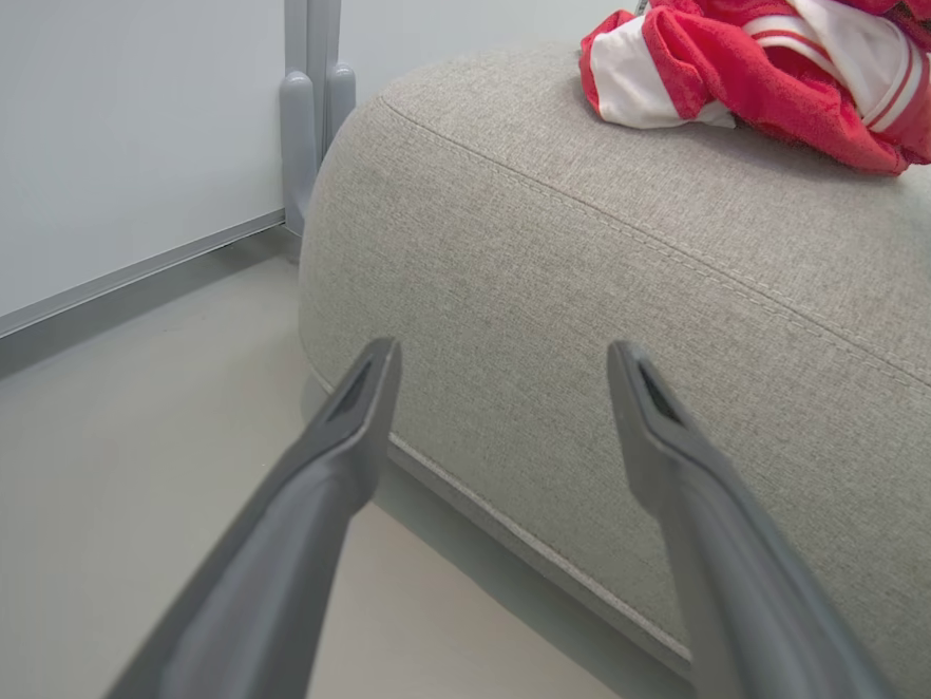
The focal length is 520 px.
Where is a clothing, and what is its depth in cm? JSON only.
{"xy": [747, 45], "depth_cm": 24.8}
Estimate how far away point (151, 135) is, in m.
0.45
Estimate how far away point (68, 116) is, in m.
0.38
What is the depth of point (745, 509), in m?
0.07
